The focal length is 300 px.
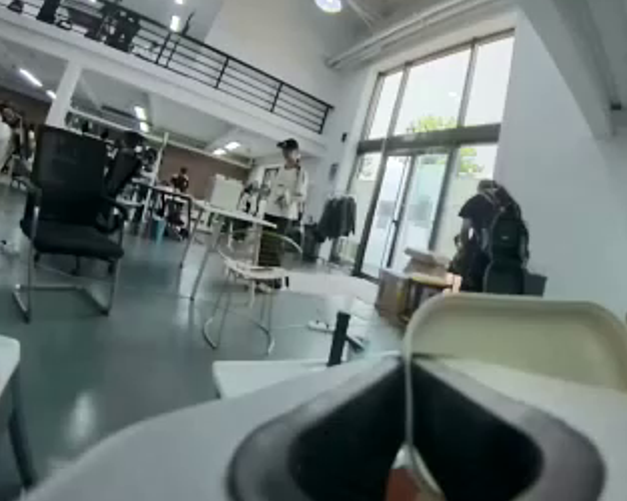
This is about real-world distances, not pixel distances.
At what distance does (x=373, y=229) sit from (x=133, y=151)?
3871 mm

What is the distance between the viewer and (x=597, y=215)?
1969 millimetres

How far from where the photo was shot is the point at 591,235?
2015mm

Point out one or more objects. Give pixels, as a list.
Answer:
- dish (531, 343)

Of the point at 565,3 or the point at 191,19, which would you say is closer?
the point at 565,3

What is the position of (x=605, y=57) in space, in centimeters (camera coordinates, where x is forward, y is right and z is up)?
(126.3, 210.1, 141.3)

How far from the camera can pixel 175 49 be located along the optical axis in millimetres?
4998

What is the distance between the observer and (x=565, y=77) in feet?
4.67

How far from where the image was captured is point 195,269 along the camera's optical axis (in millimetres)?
3300

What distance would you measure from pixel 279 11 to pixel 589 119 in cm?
619.2

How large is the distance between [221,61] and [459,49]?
4.47 metres

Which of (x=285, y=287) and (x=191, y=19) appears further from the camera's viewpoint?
(x=191, y=19)

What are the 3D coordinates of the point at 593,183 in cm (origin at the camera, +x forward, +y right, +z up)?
(199.9, 259.2, 56.6)

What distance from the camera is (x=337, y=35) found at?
19.329 feet

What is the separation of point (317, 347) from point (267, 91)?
5.39m

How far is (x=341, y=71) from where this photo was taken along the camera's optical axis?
6202mm

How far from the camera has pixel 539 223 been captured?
248.1 centimetres

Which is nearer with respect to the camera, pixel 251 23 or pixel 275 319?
pixel 275 319
